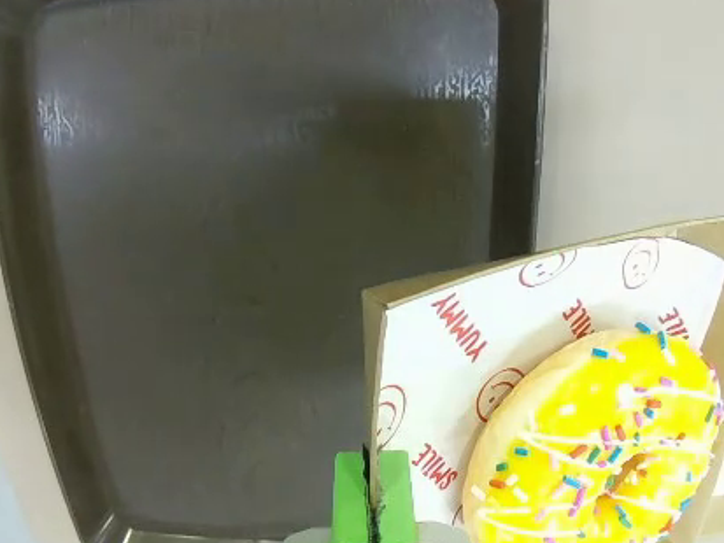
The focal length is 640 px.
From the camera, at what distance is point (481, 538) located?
0.159m

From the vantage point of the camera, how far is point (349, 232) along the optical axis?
333 mm

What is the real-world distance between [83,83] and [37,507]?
312mm

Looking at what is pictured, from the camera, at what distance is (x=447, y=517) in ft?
0.544

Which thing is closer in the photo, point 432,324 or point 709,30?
point 432,324

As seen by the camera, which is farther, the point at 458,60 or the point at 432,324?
the point at 458,60

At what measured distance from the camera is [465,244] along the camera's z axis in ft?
1.095

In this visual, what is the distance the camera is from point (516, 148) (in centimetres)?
30.5

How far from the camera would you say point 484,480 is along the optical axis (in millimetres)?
154

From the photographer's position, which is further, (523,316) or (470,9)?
(470,9)

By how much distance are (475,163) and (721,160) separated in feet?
0.477

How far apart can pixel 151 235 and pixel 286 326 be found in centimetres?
9.1

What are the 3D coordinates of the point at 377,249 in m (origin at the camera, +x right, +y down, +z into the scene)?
(0.008, -0.012, 0.335)

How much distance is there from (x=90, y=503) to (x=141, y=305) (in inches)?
6.38

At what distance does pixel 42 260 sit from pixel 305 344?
163mm

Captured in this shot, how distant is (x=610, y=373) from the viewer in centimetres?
15.3

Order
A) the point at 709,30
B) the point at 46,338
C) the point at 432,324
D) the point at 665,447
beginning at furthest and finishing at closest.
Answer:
1. the point at 46,338
2. the point at 709,30
3. the point at 665,447
4. the point at 432,324

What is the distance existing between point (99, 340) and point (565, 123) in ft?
0.961

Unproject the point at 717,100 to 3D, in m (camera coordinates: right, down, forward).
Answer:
(0.196, -0.096, 0.305)

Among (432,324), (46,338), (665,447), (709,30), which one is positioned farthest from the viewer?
(46,338)

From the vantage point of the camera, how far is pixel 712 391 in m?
0.167

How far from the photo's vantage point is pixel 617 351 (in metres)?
0.155

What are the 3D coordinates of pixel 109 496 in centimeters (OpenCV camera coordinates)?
(-17.9, 15.7, 40.3)
